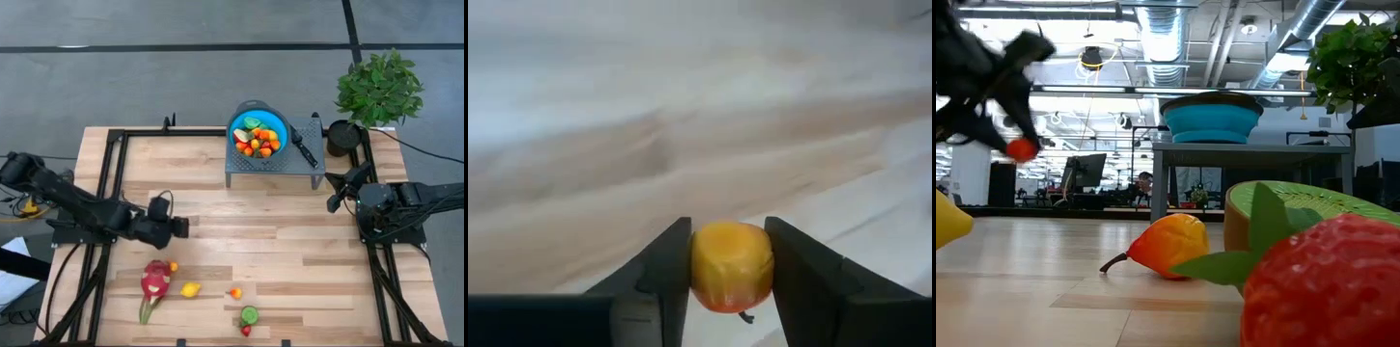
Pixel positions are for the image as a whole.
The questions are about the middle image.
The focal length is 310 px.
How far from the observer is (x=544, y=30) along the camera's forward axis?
16.7 cm

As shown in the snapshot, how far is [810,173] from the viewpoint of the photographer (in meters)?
0.27

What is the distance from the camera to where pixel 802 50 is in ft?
0.92

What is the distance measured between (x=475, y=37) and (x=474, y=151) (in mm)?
55

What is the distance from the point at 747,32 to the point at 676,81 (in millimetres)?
84

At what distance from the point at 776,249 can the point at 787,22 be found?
247 mm

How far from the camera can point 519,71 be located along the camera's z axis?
158 millimetres

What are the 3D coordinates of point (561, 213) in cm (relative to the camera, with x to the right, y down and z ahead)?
(-7.2, 2.1, 16.2)

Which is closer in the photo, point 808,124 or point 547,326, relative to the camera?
point 547,326

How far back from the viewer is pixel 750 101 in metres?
0.24

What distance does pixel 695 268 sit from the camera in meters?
0.09

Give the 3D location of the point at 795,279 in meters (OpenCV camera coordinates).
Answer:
(0.024, 0.026, 0.078)

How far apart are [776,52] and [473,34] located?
21.0cm

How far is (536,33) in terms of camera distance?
165mm

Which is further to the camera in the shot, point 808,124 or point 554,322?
point 808,124

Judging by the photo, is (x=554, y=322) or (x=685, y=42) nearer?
(x=554, y=322)

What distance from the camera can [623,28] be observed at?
191 millimetres

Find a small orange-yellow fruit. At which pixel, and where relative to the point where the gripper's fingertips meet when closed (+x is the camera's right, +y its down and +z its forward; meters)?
[729, 265], offset (-0.003, 0.005, -0.023)
